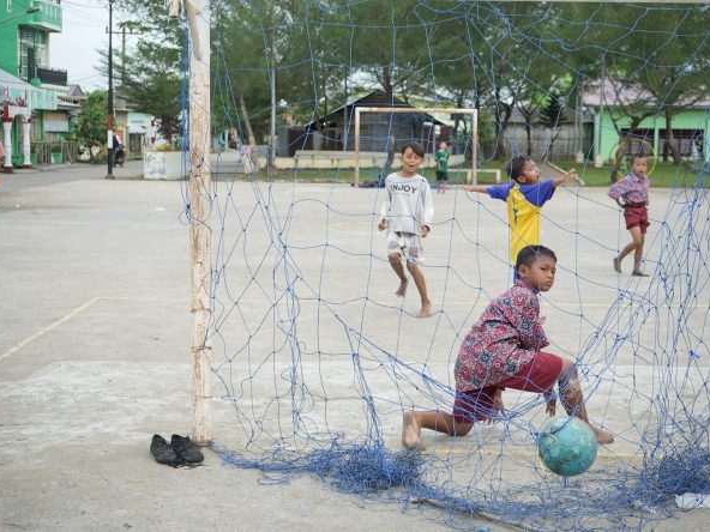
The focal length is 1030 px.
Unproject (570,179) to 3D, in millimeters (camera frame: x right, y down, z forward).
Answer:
(1670, -674, 8018)

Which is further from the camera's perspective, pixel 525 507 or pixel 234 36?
pixel 234 36

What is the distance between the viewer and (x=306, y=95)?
4562 centimetres

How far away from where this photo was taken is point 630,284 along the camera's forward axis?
39.7ft

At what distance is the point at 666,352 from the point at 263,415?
3.28 metres

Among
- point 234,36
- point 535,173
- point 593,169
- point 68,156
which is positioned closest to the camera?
point 535,173

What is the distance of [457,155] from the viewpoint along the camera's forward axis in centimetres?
4922

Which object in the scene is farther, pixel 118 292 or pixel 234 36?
pixel 234 36

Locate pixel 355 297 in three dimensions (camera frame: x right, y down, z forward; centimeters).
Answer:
(1, 33, 1059)

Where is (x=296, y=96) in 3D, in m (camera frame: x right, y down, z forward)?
(-2.58, -7.51, 45.75)

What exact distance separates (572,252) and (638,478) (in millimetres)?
10684

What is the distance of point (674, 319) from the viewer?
916cm

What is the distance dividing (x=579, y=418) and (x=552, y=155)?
53.5 metres

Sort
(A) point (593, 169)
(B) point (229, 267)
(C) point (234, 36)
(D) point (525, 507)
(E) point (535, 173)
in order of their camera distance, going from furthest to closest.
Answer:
(A) point (593, 169), (C) point (234, 36), (B) point (229, 267), (E) point (535, 173), (D) point (525, 507)

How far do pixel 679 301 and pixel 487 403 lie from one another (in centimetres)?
571

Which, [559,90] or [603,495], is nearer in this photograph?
[603,495]

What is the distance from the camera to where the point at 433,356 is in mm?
7907

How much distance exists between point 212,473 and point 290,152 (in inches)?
2016

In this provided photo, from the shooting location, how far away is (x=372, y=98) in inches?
2018

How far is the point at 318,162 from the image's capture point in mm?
47748

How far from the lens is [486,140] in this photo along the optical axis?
57.4 m

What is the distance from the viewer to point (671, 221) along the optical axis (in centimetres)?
2084

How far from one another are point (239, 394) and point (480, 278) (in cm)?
536
